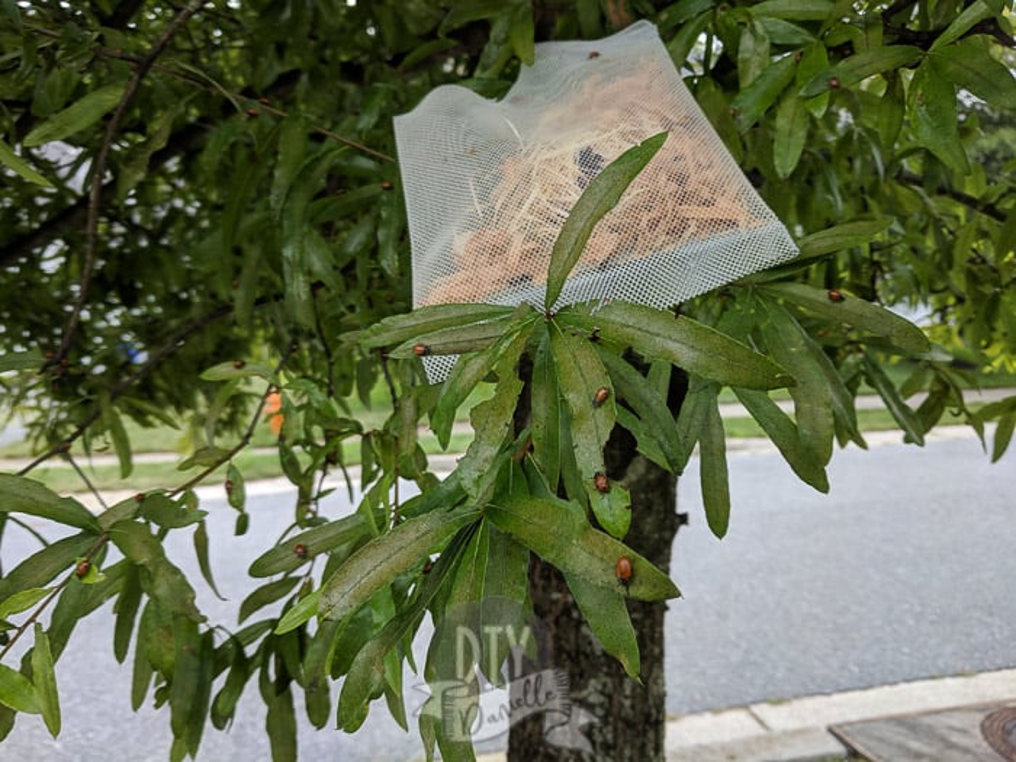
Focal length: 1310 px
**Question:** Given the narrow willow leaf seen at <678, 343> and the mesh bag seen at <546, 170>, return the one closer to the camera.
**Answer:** the narrow willow leaf

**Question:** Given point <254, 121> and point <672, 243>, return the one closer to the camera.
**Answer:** point <672, 243>

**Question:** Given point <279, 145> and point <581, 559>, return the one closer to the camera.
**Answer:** point <581, 559>

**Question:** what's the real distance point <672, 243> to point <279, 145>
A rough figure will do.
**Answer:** Looks like 25 cm.

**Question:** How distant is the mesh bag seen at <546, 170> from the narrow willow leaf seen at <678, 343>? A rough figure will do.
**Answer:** Around 12 cm.

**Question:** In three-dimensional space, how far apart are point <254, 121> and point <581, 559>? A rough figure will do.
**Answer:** I'd say 36 cm.

